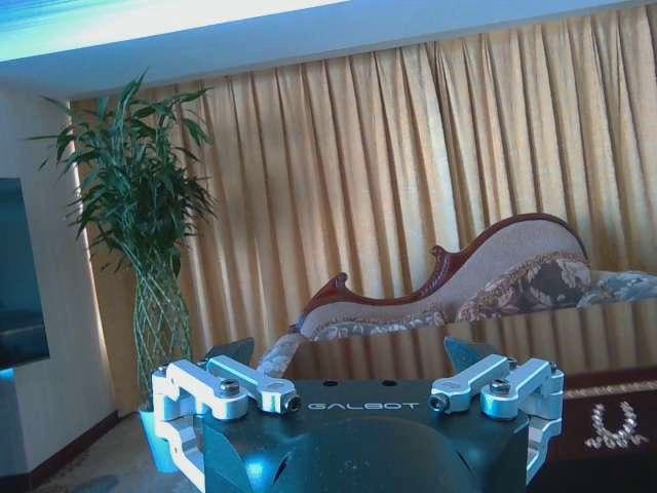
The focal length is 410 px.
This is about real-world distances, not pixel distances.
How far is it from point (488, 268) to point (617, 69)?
71.64 inches

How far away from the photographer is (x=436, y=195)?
2.78m

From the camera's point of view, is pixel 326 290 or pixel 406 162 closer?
pixel 326 290

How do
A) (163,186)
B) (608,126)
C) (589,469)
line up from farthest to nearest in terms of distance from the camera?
(608,126) > (163,186) > (589,469)

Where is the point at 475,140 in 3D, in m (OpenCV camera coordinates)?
(1.015, -0.780, 2.806)

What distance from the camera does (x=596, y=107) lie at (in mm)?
2747

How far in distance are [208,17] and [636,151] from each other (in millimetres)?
2854

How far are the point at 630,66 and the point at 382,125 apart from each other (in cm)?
173.7

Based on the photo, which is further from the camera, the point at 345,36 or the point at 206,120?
the point at 206,120

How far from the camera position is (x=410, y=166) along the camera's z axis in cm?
278.9

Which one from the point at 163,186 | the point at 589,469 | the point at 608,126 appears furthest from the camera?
the point at 608,126

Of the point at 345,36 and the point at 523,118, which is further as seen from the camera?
the point at 523,118

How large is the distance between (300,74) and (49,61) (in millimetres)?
1478

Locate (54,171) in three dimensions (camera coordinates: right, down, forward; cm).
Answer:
(-183.6, -54.1, 267.3)

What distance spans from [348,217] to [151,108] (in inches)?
54.79

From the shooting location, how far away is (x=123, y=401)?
2.93m

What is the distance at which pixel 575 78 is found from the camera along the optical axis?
2764 millimetres

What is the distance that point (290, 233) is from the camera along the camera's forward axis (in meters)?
2.87

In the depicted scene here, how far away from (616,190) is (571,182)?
0.991 feet

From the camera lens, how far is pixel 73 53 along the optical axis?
2.13 metres

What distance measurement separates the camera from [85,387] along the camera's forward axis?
8.808 ft

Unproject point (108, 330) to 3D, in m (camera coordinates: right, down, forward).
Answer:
(-1.606, 0.566, 2.908)

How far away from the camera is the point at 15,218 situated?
2041 mm
